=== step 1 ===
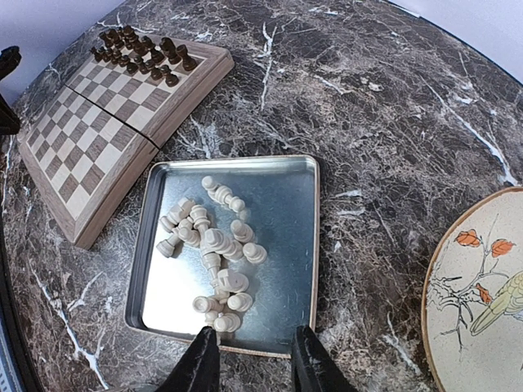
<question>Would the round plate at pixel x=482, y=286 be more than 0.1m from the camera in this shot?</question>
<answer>Yes</answer>
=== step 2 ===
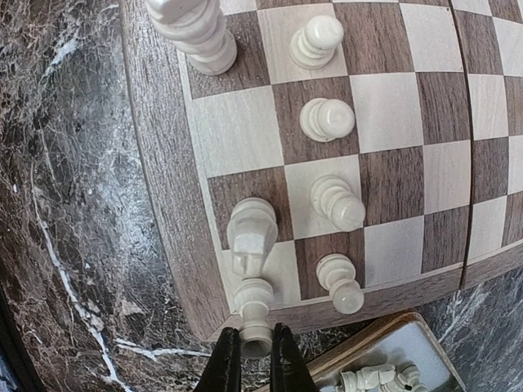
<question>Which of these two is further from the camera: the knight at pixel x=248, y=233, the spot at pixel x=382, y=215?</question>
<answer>The spot at pixel x=382, y=215</answer>
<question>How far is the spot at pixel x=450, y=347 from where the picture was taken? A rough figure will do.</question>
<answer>About 0.16m</answer>
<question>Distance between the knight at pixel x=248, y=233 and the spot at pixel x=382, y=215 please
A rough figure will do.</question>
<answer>About 0.07m</answer>
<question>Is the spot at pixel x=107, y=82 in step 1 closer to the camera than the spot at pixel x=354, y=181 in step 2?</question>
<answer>No</answer>
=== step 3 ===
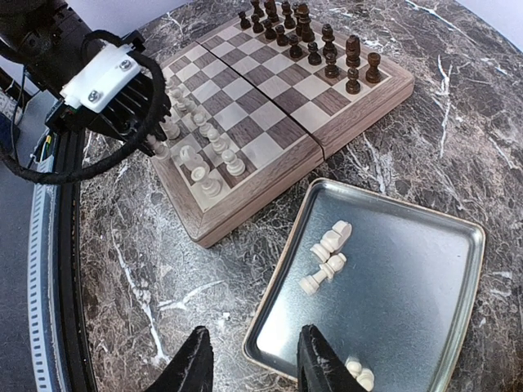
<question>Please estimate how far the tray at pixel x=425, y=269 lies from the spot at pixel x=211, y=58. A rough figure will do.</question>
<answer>About 0.36m</answer>
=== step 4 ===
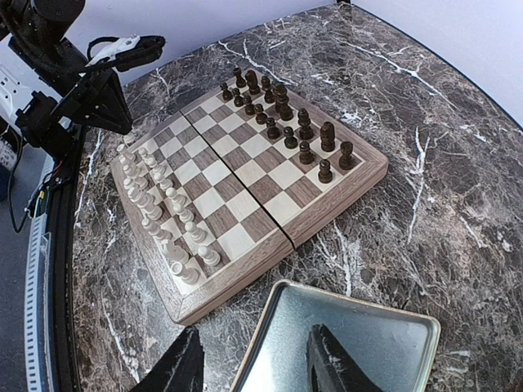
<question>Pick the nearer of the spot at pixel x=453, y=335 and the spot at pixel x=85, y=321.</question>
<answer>The spot at pixel x=453, y=335</answer>
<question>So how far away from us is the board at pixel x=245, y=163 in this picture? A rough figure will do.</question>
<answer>About 0.33m</answer>
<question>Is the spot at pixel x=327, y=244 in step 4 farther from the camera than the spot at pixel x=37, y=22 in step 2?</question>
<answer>Yes</answer>
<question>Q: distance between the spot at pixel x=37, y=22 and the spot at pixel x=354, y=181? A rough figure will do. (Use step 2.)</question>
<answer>About 0.19m</answer>
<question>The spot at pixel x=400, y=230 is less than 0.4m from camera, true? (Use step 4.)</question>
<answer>Yes</answer>
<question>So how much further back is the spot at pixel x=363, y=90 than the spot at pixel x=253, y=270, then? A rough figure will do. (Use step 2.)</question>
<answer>About 0.02m</answer>
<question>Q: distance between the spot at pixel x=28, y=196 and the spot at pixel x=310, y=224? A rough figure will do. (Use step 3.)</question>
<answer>About 0.48m</answer>
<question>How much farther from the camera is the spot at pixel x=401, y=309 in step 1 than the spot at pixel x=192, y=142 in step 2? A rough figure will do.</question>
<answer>0.08m</answer>
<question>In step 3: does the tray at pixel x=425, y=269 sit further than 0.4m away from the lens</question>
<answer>No</answer>
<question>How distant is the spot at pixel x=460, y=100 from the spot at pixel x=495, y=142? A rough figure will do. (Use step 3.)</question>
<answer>About 0.06m</answer>
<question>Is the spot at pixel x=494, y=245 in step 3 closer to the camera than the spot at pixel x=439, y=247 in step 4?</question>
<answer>Yes</answer>
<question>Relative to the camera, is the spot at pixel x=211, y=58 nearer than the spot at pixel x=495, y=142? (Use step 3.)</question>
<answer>No</answer>
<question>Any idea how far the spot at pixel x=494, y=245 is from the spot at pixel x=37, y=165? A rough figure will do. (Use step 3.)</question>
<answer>About 0.68m</answer>
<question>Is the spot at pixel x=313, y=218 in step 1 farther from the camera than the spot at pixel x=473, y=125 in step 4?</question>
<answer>No</answer>
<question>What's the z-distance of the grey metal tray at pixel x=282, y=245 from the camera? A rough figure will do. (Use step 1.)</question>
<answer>About 0.23m</answer>
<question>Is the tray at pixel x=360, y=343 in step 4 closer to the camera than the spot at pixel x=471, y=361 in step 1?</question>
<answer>No</answer>
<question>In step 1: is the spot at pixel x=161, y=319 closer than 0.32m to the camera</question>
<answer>Yes</answer>
